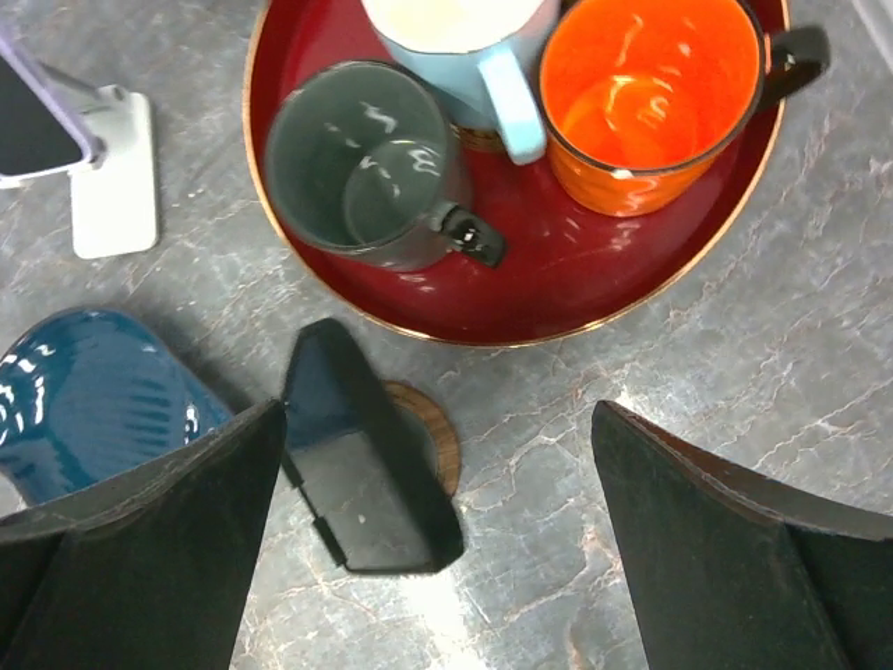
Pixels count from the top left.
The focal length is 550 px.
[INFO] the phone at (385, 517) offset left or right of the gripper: left 1.5cm
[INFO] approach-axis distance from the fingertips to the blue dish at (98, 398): 12.5cm
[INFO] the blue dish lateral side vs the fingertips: left
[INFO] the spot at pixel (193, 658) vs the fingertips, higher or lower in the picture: lower
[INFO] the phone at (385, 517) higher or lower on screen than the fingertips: lower
